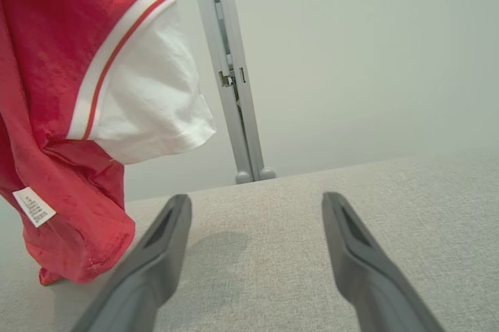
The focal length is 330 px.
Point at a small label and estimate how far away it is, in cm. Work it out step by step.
Position in the image: (35, 206)
Opposite edges: (22, 189), (46, 221)
Apparent span = √((46 − 22)² + (221 − 189)²) = 40 px
Physical span ≈ 2.7 cm
Depth = focal length × physical span ÷ apparent span = 330 × 2.7 ÷ 40 = 22.3 cm
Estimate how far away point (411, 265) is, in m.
0.29
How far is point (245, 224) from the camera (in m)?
0.40
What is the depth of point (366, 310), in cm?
7.5
